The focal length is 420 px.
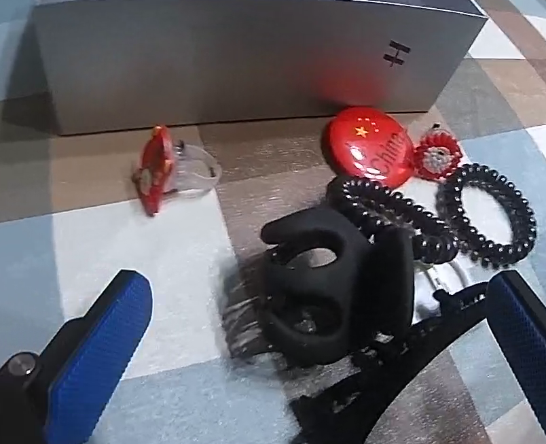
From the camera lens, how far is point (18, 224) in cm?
13.6

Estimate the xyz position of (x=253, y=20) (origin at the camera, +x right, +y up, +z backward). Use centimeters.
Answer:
(-0.8, 6.8, -13.0)

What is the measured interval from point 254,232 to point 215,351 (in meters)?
0.046

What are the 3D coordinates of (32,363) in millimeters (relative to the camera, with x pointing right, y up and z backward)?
(-50, -31, -73)

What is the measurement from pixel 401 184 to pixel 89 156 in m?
0.133

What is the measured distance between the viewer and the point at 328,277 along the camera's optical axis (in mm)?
116

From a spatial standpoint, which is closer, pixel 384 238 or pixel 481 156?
pixel 384 238

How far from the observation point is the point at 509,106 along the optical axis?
0.742 ft

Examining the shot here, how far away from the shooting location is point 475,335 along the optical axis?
0.491 ft

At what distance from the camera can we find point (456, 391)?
0.137 meters

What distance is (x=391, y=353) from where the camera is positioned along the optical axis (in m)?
0.129

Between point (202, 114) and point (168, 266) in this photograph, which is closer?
point (168, 266)

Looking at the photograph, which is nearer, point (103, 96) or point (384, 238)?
point (384, 238)

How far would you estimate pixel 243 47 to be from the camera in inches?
5.50

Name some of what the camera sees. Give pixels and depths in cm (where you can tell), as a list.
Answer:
- red-and-clear clip [172,173]
- red flower pin [437,159]: 17.5 cm
- silver box [250,64]: 14.8 cm
- red round badge [373,156]: 17.5 cm

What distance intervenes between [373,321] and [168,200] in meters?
0.085

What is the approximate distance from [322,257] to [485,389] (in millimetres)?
84

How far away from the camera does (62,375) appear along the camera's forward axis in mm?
71
